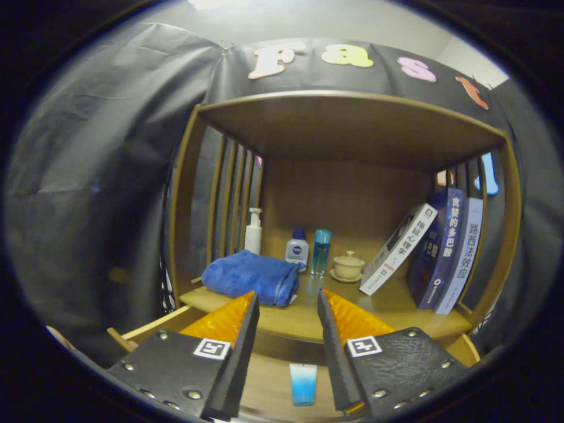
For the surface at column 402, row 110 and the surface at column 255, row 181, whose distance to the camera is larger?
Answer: surface at column 255, row 181
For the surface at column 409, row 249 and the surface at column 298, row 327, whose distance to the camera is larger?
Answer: surface at column 409, row 249
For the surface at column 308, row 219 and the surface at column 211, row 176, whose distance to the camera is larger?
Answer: surface at column 211, row 176
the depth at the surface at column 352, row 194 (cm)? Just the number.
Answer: 51.8
